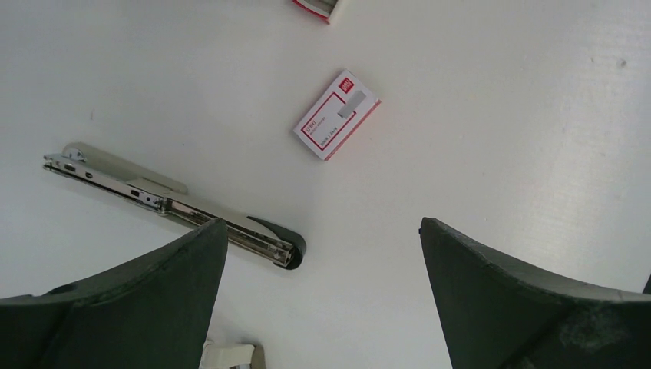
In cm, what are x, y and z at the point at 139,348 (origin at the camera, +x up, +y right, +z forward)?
(-3.9, -4.6, 8.0)

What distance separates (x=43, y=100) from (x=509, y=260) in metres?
0.466

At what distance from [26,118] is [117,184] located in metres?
0.161

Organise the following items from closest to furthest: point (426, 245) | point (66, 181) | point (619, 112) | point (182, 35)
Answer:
1. point (426, 245)
2. point (619, 112)
3. point (182, 35)
4. point (66, 181)

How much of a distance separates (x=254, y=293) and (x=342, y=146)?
171 mm

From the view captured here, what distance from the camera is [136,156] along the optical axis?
0.342m

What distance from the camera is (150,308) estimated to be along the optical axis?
85mm

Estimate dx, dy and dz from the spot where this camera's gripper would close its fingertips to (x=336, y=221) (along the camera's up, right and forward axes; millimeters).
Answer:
(-13, 10, 151)

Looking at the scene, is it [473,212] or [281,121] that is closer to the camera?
[473,212]

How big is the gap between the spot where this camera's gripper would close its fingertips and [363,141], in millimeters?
150

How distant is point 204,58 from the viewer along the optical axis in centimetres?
30.8

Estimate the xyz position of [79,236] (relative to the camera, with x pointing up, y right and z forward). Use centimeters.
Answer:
(-5.6, -28.5, 37.6)

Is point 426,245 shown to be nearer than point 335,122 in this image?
Yes

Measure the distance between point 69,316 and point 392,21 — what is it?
0.908ft

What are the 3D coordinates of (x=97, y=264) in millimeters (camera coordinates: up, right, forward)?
(-88, -265, 376)

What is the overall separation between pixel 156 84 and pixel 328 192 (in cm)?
20.2

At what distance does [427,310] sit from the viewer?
293 mm

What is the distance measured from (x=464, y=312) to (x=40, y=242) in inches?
19.05

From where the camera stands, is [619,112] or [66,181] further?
[66,181]

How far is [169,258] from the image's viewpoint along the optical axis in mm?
96

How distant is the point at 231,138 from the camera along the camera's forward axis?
0.313 metres

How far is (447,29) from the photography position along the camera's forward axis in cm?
25.7

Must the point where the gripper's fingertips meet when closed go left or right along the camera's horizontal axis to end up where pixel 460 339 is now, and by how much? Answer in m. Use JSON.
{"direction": "right", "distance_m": 0.045}

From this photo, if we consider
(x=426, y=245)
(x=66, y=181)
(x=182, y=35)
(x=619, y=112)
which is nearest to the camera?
(x=426, y=245)

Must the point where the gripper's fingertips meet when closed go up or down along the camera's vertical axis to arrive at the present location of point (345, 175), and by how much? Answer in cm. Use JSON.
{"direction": "up", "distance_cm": 2.8}

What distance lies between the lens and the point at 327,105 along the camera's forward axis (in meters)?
0.275

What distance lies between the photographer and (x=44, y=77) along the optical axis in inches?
13.97
